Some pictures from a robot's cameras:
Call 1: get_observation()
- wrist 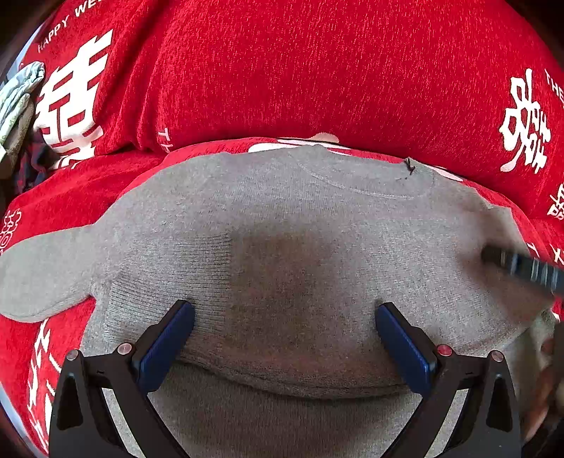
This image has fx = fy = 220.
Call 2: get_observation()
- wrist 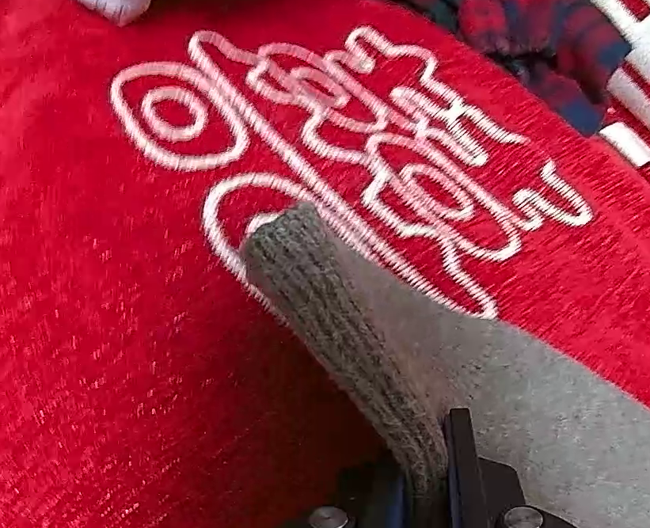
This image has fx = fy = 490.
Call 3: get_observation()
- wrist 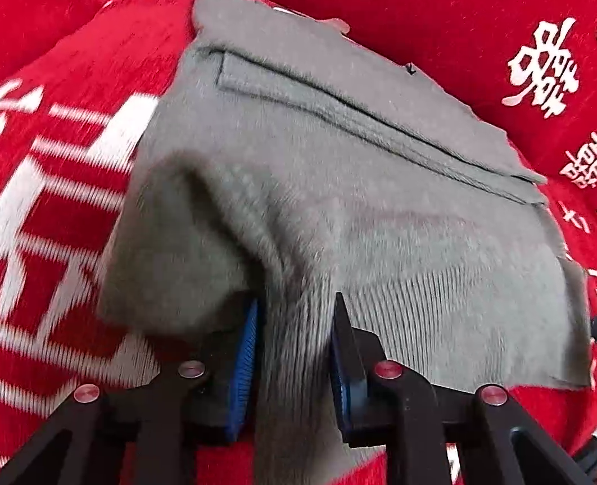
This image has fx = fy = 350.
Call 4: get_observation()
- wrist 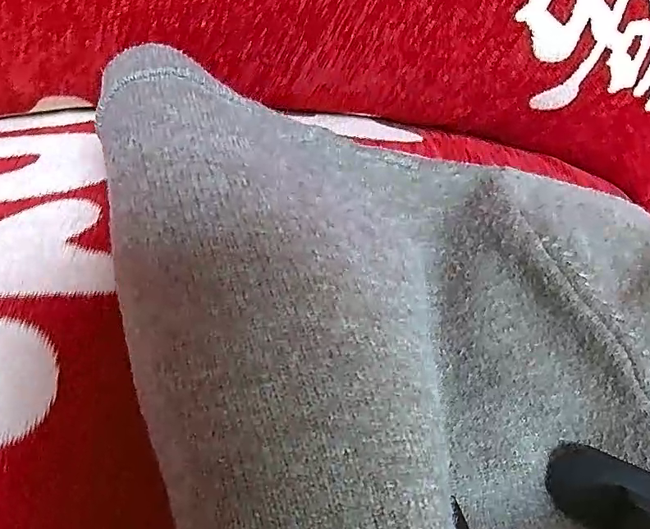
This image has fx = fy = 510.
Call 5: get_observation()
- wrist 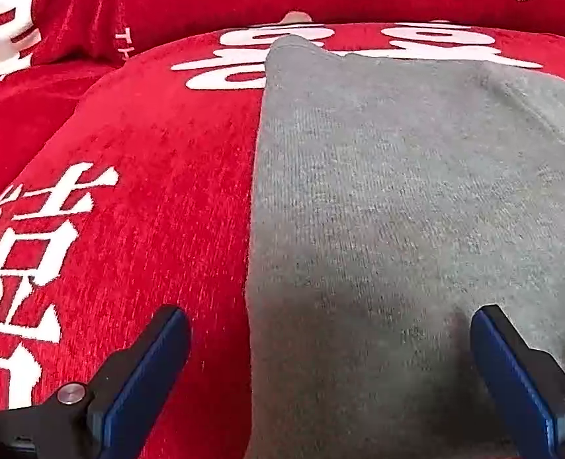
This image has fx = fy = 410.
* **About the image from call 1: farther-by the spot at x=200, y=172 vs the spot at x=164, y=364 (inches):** 4.9
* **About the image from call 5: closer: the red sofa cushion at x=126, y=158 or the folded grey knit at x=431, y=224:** folded grey knit
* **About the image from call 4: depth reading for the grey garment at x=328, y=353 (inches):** 3.7
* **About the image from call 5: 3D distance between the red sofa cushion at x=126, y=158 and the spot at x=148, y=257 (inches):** 4.0
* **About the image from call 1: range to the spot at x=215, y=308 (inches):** 4.3
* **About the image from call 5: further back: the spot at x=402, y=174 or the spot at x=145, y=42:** spot at x=145, y=42
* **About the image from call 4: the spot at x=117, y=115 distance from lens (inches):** 5.3
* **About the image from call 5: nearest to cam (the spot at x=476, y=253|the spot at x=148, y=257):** spot at x=476, y=253
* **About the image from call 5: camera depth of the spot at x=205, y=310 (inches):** 7.9
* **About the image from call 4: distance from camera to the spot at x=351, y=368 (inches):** 3.7
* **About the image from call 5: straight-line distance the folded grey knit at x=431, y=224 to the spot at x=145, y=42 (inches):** 20.4
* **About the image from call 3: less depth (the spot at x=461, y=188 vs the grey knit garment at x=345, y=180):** grey knit garment at x=345, y=180
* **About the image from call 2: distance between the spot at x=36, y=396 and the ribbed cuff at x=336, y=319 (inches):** 3.7
